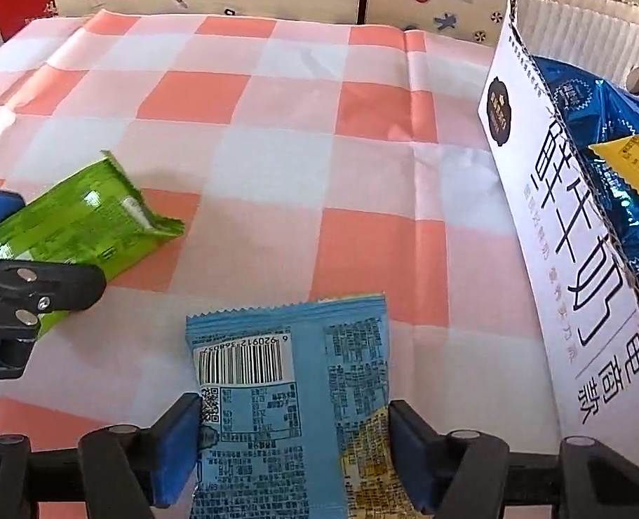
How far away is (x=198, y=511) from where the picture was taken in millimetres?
119

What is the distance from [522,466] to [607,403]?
0.072m

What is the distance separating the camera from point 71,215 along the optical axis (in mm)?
200

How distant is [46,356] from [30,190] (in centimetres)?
9.8

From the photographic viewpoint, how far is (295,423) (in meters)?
0.134

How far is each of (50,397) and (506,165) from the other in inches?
8.78

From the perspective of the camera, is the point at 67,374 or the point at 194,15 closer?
the point at 67,374

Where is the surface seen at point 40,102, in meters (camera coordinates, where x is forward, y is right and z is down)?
(0.279, -0.170, -0.100)

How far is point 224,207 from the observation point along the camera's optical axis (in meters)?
0.229

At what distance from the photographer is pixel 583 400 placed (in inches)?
5.99

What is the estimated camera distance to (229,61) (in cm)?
31.5

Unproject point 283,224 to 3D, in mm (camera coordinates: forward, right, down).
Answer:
(225, -16, -15)

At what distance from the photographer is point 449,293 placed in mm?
206

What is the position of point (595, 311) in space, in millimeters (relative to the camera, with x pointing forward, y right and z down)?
(149, 88, 16)

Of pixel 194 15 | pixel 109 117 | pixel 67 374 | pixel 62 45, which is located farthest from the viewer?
pixel 194 15

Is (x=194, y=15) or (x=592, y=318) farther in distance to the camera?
(x=194, y=15)

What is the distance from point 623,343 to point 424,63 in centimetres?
24.9

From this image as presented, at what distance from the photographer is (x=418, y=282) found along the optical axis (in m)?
0.209

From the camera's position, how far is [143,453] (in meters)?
0.093

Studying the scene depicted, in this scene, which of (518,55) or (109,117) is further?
(109,117)

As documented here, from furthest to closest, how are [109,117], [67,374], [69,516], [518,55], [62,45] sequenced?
[62,45] → [109,117] → [518,55] → [67,374] → [69,516]

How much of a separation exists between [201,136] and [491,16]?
0.246 meters

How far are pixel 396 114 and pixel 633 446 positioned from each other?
0.702ft
